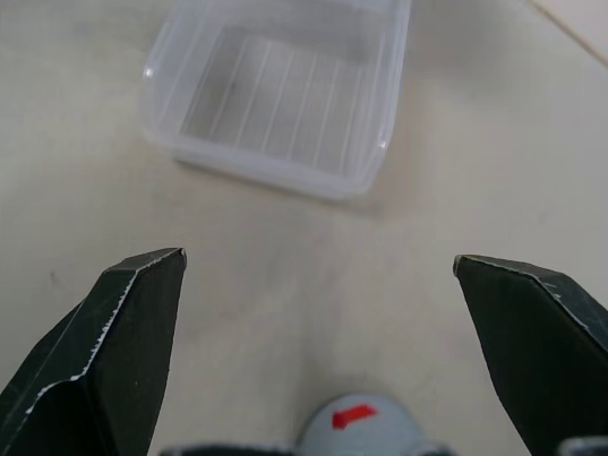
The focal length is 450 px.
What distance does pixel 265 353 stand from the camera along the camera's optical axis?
7.27 inches

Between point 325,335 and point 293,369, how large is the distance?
0.065ft

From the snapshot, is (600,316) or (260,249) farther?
(260,249)

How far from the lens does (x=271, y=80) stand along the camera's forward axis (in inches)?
9.57

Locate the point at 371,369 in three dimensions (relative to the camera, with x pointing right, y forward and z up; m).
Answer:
(0.028, 0.188, -0.059)

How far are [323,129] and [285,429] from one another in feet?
0.476

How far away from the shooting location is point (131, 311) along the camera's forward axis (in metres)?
0.069

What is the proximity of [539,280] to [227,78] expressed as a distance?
201mm

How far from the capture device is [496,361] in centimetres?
8.8

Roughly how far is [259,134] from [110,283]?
0.167m

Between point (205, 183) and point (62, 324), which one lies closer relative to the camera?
point (62, 324)

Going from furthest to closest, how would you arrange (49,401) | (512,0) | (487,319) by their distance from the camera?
(512,0)
(487,319)
(49,401)

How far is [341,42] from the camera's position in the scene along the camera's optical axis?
26.1cm

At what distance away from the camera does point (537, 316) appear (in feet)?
0.246

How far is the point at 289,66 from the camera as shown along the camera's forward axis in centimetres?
24.9

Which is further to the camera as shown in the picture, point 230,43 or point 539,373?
point 230,43

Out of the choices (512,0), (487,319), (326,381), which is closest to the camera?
(487,319)

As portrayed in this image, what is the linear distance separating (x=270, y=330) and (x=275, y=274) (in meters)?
0.025

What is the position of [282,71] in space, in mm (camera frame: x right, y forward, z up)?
(-12, 247, 87)

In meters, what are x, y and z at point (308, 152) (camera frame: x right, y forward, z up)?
(0.002, 0.228, 0.039)

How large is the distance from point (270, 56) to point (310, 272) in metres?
0.128

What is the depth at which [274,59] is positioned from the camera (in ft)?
0.818

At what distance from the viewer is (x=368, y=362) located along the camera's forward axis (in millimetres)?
189
